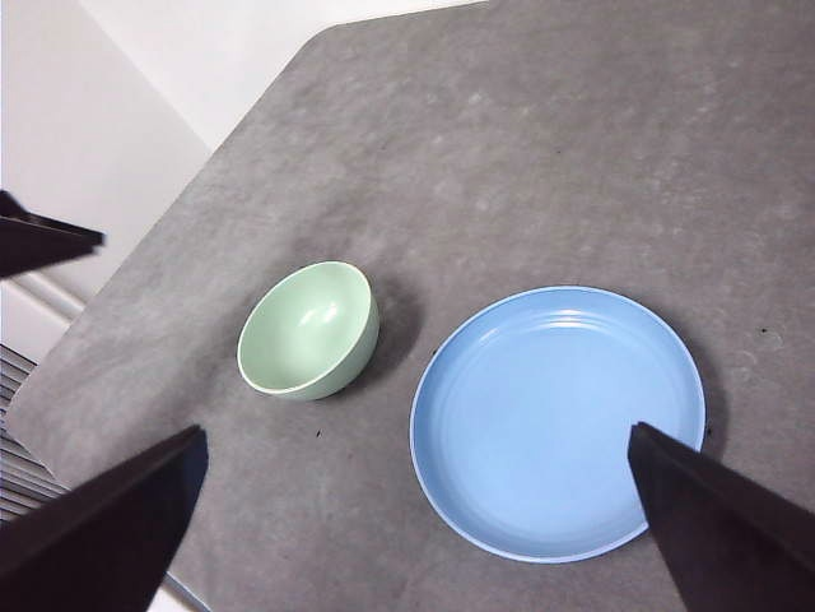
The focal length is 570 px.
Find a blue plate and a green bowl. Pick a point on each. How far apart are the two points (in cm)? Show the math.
Blue plate: at (530, 398), depth ~ 42.1 cm
Green bowl: at (307, 341), depth ~ 55.8 cm
Difference across the image ~ 19.3 cm
Depth difference = 55.8 - 42.1 = 13.7 cm
Distance = sqrt(difference across the image**2 + depth difference**2) = sqrt(19.3**2 + 13.7**2) = 23.7 cm
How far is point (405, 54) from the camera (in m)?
0.801
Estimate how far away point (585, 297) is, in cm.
42.7
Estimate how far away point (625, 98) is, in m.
0.560
